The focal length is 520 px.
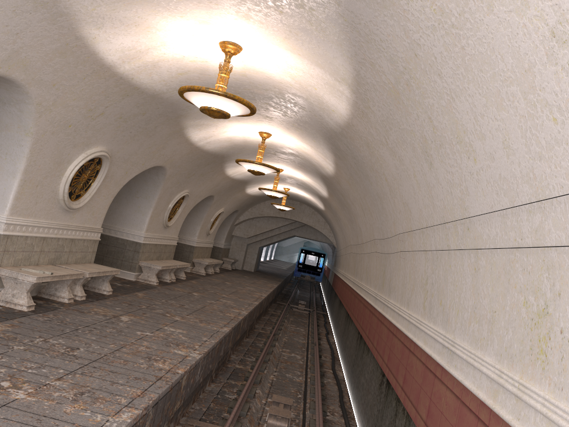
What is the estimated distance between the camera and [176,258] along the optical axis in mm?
19188

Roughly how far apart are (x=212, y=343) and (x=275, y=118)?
433 centimetres

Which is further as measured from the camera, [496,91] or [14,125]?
[14,125]

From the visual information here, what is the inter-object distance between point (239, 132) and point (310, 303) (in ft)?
60.7

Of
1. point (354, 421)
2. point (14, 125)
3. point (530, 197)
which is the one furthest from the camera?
point (354, 421)

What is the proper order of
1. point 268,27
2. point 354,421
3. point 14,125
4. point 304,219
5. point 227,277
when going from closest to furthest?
point 268,27, point 14,125, point 354,421, point 227,277, point 304,219

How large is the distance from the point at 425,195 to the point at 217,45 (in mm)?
3350

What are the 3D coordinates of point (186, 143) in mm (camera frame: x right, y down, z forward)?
(-2171, -1538, 11445)

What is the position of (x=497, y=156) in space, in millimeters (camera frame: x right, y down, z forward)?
(1304, -347, 3170)

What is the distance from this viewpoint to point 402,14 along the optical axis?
354cm

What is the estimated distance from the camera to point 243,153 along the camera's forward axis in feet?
45.5

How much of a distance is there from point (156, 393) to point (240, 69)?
4.55m

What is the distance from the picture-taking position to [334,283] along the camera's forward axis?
24.6 meters

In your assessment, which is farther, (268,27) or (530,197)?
(268,27)

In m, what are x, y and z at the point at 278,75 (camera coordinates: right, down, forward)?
(-0.08, -1.91, 7.15)

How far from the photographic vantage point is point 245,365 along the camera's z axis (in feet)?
36.8

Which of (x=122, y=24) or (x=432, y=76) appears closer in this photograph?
(x=432, y=76)

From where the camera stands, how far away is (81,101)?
7.27 meters

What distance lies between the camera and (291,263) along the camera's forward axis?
61961 mm

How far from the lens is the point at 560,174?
2.46m

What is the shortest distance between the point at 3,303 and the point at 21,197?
1.52m

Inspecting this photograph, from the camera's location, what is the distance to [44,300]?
8.25m

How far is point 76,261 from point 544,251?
8.80 meters
